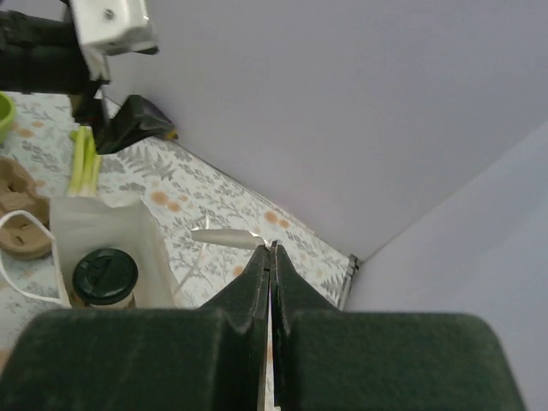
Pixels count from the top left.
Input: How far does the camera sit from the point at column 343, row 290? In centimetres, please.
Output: 87.9 centimetres.
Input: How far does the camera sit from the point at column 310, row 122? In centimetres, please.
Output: 77.1 centimetres.
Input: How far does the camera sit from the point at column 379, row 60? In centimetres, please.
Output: 64.8 centimetres.
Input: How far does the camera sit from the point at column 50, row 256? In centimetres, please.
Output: 61.0 centimetres.
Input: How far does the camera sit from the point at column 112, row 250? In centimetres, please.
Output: 52.2 centimetres.
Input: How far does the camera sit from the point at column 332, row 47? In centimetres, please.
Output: 66.3 centimetres.
